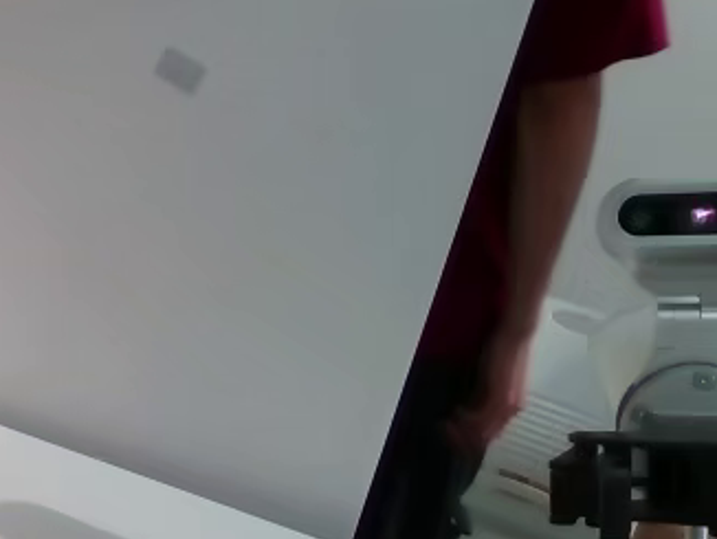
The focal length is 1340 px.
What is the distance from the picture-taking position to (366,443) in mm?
890

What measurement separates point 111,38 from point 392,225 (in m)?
0.220

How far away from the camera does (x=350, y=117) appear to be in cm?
86.9

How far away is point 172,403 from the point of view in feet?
2.940

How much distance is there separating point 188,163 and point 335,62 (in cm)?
11.5

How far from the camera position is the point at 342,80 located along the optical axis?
86.7cm

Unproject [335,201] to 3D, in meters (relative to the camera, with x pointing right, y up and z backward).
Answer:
(-0.015, 0.044, -0.875)

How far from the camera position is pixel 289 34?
866 mm

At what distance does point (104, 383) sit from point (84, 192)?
0.428 ft

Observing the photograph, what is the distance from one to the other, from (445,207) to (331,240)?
0.249 ft

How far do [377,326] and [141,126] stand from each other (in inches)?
7.99

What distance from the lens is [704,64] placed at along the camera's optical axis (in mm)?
2305

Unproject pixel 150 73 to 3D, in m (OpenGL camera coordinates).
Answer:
(-0.135, 0.128, -0.875)

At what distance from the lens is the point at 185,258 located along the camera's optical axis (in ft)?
2.904

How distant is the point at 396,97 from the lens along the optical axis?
866 mm

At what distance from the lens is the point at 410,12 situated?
0.860m

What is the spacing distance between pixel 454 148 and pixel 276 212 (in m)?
0.120

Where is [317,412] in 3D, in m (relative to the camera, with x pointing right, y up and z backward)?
(-0.027, -0.095, -0.890)
